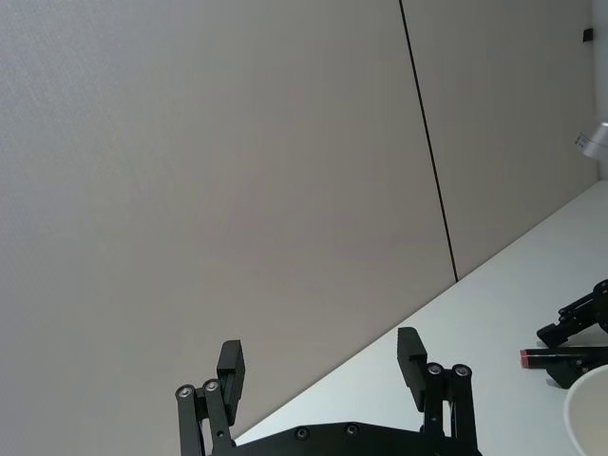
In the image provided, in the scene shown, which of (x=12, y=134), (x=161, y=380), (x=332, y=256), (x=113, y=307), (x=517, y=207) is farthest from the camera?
(x=517, y=207)

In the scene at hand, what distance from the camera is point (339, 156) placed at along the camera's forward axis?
1.303 feet

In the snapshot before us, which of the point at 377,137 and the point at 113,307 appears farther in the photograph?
the point at 377,137

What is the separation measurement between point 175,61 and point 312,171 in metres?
0.159

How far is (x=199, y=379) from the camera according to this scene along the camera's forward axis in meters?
0.345

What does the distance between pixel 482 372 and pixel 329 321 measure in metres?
0.158

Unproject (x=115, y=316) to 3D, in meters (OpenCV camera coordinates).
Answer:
(-0.155, 0.077, 0.304)

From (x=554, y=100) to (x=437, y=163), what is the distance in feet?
0.925

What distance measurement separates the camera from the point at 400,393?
14.13 inches

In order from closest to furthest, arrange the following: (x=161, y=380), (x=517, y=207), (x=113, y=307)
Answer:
(x=113, y=307) < (x=161, y=380) < (x=517, y=207)

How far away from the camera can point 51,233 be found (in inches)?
10.84

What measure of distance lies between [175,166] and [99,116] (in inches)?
2.62

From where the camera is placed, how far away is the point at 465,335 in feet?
1.335

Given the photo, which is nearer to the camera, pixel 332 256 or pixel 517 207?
pixel 332 256

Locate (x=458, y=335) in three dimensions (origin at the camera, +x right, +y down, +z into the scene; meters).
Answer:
(0.169, 0.125, 0.410)

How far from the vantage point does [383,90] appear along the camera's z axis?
41.7 cm

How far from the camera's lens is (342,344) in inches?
16.76

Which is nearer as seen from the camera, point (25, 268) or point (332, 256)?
point (25, 268)

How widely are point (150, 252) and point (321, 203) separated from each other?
0.566 ft

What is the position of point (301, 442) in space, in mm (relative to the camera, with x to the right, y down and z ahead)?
(-1, 72, 121)

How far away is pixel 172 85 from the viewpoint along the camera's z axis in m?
0.307

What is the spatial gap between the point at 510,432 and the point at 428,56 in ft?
1.297

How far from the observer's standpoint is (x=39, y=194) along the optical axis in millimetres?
269
